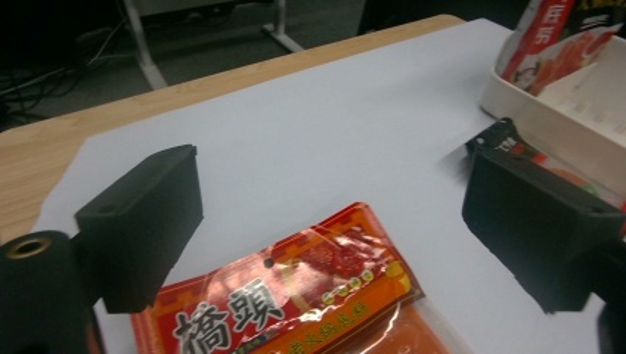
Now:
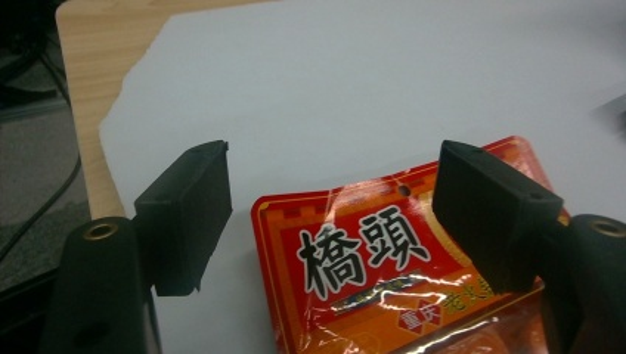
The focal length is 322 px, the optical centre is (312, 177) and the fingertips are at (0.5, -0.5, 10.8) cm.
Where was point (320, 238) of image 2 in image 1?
[196, 316]
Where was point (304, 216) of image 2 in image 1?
[181, 300]
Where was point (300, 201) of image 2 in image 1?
[177, 289]
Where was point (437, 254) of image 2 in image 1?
[290, 312]
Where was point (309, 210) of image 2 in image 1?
[186, 295]
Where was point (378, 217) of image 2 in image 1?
[245, 290]
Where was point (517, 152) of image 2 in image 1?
[360, 216]
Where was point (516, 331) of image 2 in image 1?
out of view
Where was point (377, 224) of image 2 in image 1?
[243, 296]
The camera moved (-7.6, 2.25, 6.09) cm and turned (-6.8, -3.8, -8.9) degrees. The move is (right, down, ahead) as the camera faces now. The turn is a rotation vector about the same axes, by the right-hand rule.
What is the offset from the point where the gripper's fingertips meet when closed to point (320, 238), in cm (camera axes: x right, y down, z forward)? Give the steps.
Same point in image 1: (196, 316)
Lens distortion: small
Corrected for the turn = (196, 316) rotated by (6.8, 3.8, 8.9) degrees = (208, 254)
Shift in x = 208 - 320 = -112 px
Pixels from centre = 208 - 312 = -104 px
Depth = (focal length * move right - pixels from centre * move ahead) / shift = (322 * (-7.6) - (-104) * 6.09) / (-112) = (-2447.2 - (-633.36)) / (-112) = -1813.84 / (-112) = 16.2 cm
Right of the camera = (x - centre x) * depth / focal length = (320 - 312) * 16.2 / 322 = 0.4 cm
Down from the camera = (y - centre y) * depth / focal length = (238 - 177) * 16.2 / 322 = 3.1 cm
Offset = (right, down, depth) - fingertips = (0.4, 3.1, 16.2) - (0.5, -0.5, 10.8) = (-0.1, 3.6, 5.4) cm
Between the fingers? no
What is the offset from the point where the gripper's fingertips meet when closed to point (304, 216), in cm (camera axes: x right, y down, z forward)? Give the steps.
Same point in image 1: (181, 300)
Lens distortion: small
Corrected for the turn = (181, 300) rotated by (6.8, 3.8, 8.9) degrees = (196, 237)
Shift in x = 196 - 304 = -108 px
Pixels from centre = 196 - 312 = -116 px
Depth = (focal length * move right - pixels from centre * move ahead) / shift = (322 * (-7.6) - (-116) * 6.09) / (-108) = (-2447.2 - (-706.44)) / (-108) = -1740.76 / (-108) = 16.1 cm
Right of the camera = (x - centre x) * depth / focal length = (304 - 312) * 16.1 / 322 = -0.4 cm
Down from the camera = (y - centre y) * depth / focal length = (216 - 177) * 16.1 / 322 = 2.0 cm
Offset = (right, down, depth) - fingertips = (-0.4, 2.0, 16.1) - (0.5, -0.5, 10.8) = (-0.9, 2.5, 5.3) cm
Between the fingers? no
